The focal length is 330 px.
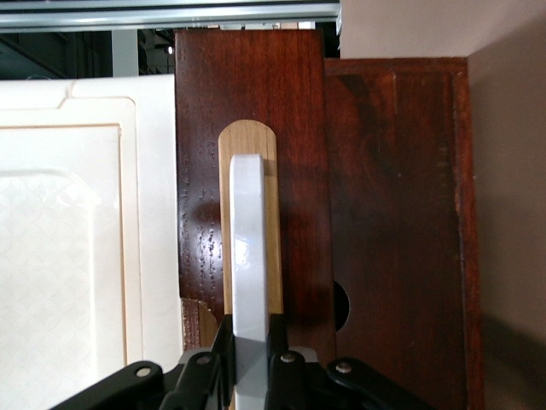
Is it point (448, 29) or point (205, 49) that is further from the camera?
point (448, 29)

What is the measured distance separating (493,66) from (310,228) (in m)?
0.15

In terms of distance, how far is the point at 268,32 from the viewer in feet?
0.56

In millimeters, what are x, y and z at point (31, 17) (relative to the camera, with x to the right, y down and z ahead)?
(-540, -425, 734)

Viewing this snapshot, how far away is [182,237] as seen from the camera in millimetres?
175

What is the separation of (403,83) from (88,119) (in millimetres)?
218

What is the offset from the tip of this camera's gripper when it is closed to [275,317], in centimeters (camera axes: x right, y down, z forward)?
(1.2, -0.3, -1.1)

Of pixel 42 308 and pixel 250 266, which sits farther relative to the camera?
pixel 42 308

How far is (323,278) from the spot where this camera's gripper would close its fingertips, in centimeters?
4.1

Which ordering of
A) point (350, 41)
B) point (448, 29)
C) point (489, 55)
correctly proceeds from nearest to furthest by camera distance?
point (489, 55), point (448, 29), point (350, 41)

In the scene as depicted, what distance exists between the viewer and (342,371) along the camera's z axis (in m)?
0.10

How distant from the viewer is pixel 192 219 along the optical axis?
173 mm

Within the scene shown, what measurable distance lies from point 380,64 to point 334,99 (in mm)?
38

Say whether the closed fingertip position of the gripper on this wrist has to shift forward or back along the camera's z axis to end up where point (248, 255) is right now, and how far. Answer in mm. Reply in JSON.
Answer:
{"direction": "back", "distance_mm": 24}

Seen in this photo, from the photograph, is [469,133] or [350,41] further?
[350,41]

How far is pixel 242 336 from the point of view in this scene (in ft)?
0.44

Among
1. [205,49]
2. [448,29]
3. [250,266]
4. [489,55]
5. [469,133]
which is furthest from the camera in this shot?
[448,29]

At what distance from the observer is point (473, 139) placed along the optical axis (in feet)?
0.71

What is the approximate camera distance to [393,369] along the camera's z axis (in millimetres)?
226

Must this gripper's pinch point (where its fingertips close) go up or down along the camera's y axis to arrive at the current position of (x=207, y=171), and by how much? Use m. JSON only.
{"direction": "up", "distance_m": 0.072}

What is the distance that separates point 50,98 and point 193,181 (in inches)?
5.62

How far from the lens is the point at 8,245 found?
234mm

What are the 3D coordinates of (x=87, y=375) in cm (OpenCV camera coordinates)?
(-13.5, 11.9, 23.6)

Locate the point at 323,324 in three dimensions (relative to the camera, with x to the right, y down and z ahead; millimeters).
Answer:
(25, 59, 170)

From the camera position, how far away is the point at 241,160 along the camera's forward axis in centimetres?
14.7

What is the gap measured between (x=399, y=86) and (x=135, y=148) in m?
0.18
